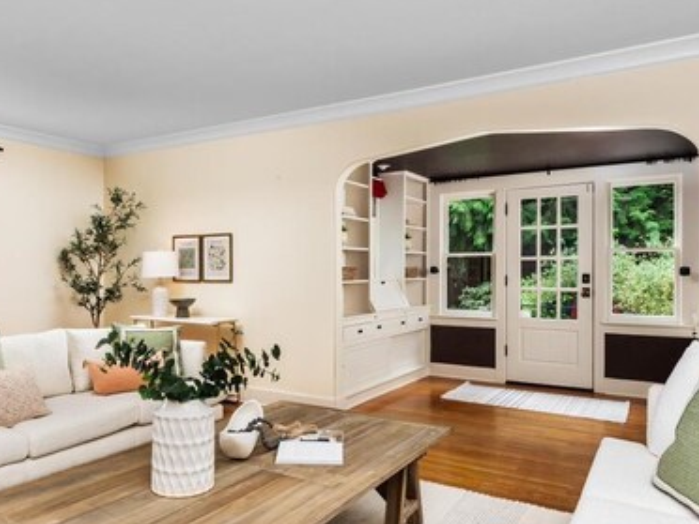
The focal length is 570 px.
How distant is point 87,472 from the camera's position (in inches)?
79.4

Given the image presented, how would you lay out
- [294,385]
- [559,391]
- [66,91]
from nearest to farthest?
[66,91] → [294,385] → [559,391]

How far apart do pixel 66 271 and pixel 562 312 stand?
5064 mm

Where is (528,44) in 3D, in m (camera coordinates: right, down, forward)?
(1.06, -1.30, 3.47)

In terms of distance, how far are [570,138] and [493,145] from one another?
602mm

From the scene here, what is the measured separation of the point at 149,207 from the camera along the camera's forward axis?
569cm

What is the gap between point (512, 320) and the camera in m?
6.17

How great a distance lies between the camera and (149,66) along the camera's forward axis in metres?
3.64

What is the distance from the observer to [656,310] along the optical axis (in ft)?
18.2

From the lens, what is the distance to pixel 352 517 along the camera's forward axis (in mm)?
2712

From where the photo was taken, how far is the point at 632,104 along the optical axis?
3.65 m

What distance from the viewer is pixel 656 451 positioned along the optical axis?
2.41 m

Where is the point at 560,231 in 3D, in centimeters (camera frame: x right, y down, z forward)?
(214, -30, 597)

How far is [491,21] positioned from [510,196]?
3.25m

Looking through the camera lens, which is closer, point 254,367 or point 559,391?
point 254,367

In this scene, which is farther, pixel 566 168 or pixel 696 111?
pixel 566 168

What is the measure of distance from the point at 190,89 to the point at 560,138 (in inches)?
116

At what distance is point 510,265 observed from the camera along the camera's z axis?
6.20 metres

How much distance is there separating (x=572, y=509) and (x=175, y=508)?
2062 mm

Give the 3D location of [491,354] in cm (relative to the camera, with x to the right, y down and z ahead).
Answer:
(152, 100, 627)

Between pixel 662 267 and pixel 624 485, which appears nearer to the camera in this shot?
pixel 624 485

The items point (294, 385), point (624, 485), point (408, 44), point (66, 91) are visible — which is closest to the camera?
point (624, 485)

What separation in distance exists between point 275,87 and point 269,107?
0.53 m
